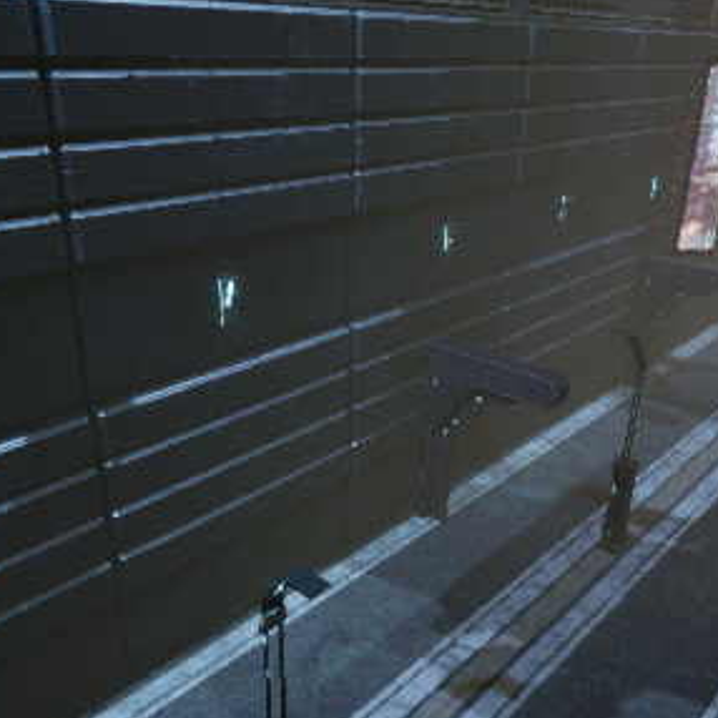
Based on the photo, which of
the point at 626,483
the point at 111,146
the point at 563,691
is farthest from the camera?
the point at 626,483

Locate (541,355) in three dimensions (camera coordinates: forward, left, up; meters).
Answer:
(23.93, -5.53, 0.04)

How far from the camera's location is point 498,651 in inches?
640

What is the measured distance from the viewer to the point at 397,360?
61.3 feet

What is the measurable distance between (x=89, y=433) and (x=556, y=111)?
14.4 meters

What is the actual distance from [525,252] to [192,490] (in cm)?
1175

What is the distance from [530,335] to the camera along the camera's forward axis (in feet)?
75.9

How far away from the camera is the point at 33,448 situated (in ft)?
40.8

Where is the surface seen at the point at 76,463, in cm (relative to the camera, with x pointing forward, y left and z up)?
(1305, 447, -172)

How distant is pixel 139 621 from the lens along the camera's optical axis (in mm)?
15153

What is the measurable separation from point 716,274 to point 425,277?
12.4 metres

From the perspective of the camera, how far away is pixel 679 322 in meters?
32.8

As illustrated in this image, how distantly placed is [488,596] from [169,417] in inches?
337

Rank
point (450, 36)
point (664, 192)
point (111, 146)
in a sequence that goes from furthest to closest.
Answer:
point (664, 192), point (450, 36), point (111, 146)

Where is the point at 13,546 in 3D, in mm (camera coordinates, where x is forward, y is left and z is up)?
(12591, 5293, -2939)

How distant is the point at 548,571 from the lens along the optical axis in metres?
18.9

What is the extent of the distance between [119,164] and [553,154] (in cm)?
1280

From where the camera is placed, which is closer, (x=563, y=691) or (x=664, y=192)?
(x=563, y=691)

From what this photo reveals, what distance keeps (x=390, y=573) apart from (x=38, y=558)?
8470mm

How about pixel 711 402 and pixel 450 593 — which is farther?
pixel 711 402

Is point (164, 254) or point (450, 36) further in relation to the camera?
point (450, 36)

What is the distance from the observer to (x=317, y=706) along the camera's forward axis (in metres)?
14.9

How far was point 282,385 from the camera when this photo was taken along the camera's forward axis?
1606 centimetres
